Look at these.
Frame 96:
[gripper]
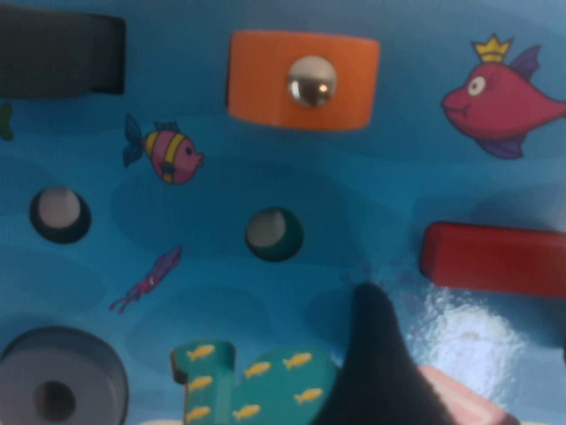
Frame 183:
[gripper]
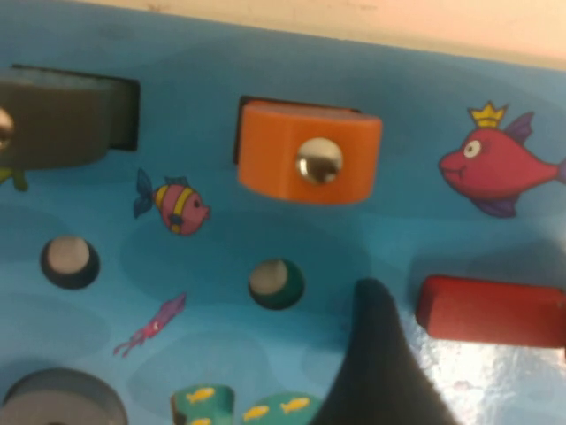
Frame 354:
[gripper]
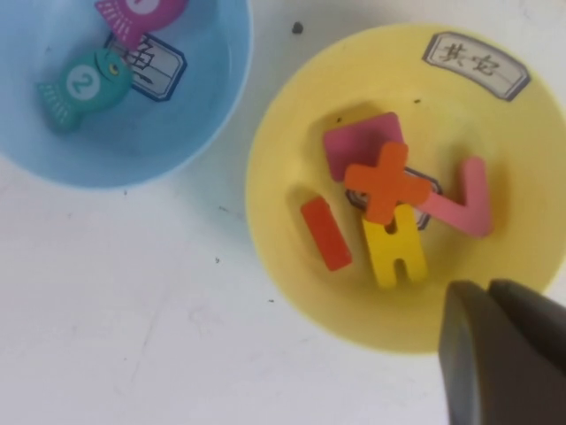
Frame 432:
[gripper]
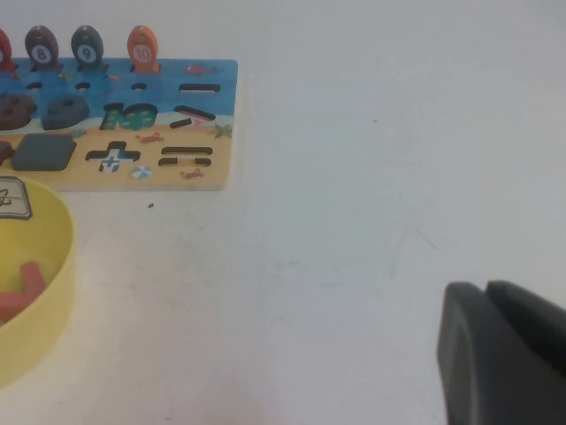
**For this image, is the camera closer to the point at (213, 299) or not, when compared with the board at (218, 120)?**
Yes

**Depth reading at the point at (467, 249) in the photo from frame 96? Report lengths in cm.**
Maybe 10.8 centimeters.

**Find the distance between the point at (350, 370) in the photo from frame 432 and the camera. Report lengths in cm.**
Roughly 24.3 centimeters.

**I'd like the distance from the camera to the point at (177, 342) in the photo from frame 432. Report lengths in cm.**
I'd say 25.4 centimeters.

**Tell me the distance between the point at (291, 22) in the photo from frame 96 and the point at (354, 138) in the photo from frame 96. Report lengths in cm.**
The distance is about 2.4 centimeters.

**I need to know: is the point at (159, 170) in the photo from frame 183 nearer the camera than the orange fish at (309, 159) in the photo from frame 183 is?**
No

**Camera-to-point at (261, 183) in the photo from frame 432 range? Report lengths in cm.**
I'd estimate 34.3 centimeters.

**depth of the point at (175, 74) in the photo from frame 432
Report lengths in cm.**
I'd say 42.8 centimeters.

